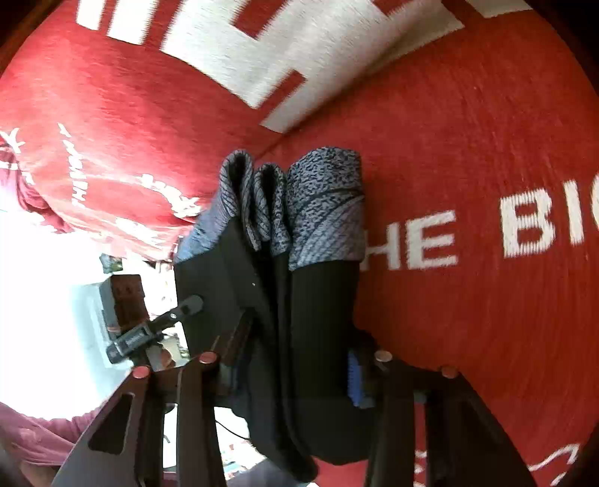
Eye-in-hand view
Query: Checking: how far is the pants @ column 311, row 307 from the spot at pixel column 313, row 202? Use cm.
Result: About 4.5 centimetres, straight-line.
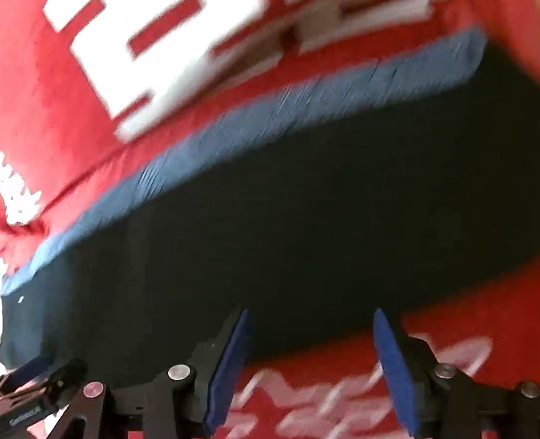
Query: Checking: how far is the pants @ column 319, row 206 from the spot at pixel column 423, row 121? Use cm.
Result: About 7.2 centimetres, straight-line.
